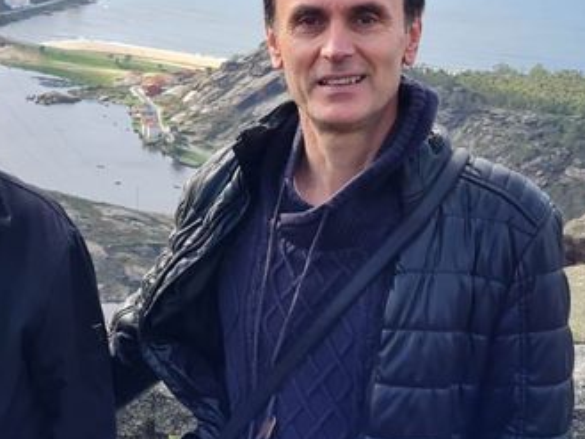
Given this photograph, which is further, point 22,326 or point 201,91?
point 201,91

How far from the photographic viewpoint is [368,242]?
2.24m

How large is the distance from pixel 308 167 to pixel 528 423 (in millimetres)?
639

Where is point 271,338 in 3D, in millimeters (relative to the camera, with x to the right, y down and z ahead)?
(-45, 230, 2262)

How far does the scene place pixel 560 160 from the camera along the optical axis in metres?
51.0

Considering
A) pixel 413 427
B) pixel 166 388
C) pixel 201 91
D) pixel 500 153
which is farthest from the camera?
pixel 201 91

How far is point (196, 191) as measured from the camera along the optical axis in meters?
2.44

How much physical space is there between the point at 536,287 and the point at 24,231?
96 cm

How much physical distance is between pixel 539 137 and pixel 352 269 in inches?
2114

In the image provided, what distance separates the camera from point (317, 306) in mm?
2227

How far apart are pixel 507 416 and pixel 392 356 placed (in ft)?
0.80

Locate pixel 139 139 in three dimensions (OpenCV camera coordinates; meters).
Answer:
(-9.71, -5.09, 72.85)

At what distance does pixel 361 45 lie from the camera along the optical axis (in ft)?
7.20

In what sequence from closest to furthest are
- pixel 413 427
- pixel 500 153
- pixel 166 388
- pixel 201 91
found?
pixel 413 427
pixel 166 388
pixel 500 153
pixel 201 91

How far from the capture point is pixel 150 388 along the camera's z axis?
2.59m

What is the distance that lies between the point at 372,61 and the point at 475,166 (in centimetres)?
27

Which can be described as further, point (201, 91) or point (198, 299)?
point (201, 91)

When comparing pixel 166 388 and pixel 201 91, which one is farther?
pixel 201 91

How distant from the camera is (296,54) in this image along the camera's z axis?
2232 mm

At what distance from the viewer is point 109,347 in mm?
2402

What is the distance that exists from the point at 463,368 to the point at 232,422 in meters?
0.45

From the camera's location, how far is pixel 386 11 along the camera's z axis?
2.22 m

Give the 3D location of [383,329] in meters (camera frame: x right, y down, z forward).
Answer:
(0.16, 0.20, 2.16)
